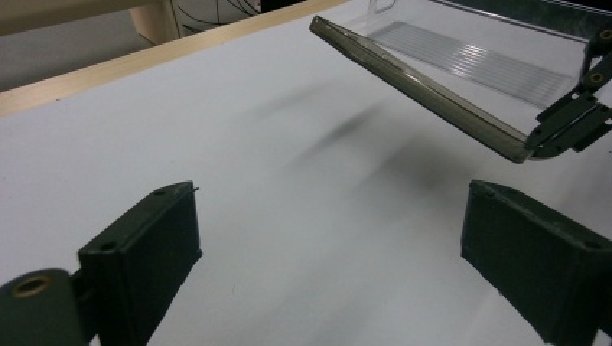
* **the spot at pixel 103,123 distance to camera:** 11.5in.
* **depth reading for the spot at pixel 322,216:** 9.0in.
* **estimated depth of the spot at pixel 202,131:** 11.4in.
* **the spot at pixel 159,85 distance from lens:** 13.4in.
